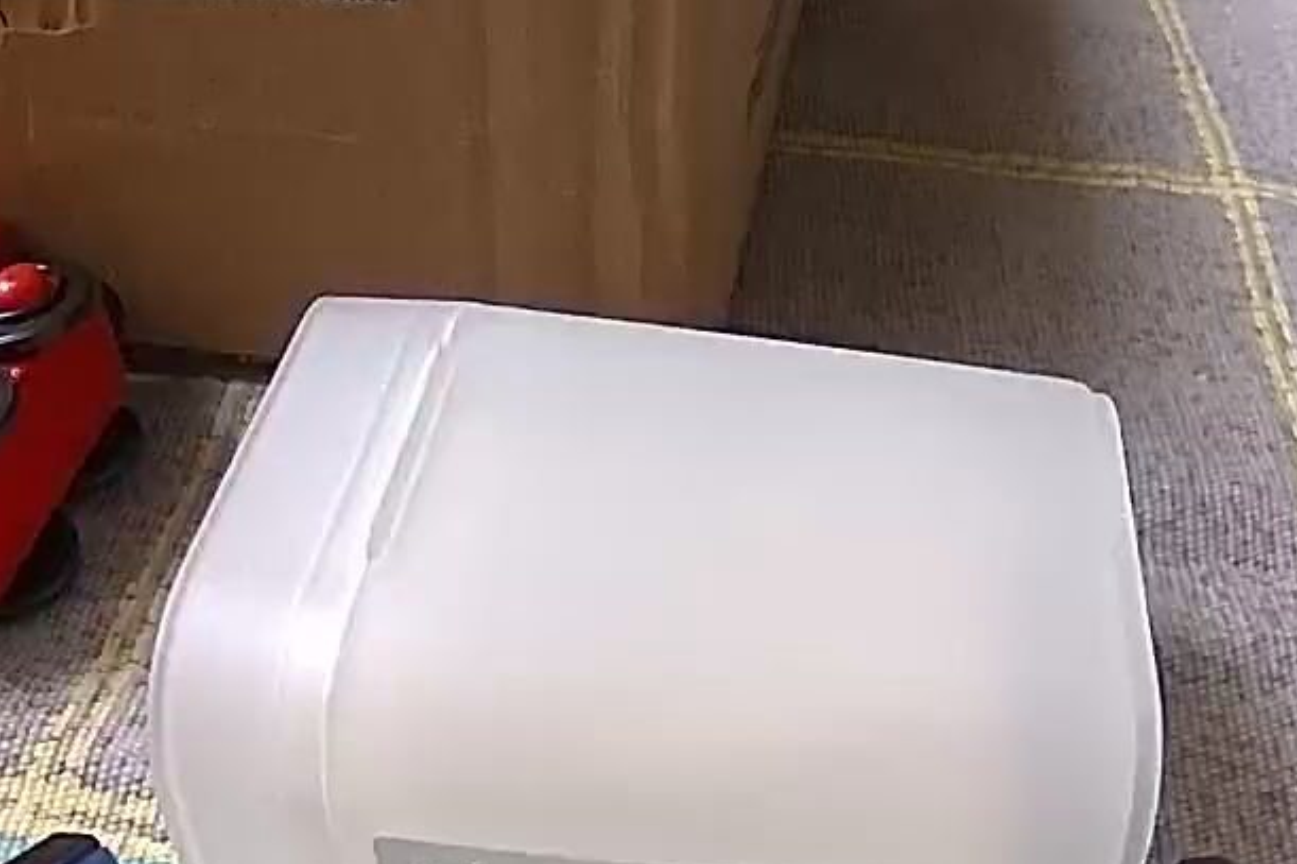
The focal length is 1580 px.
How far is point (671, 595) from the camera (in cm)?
13.0
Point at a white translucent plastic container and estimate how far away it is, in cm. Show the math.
Position in the image: (676, 659)
Edges: (163, 601), (1161, 716)
Apparent size = √((1161 − 163)² + (716 − 601)²) = 1005 px
Real size ≈ 8.3 cm
Distance = focal length × real size / apparent size = 1580 × 8.3 / 1005 = 13.0 cm
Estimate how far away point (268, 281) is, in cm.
19.9
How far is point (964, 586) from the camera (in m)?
0.131
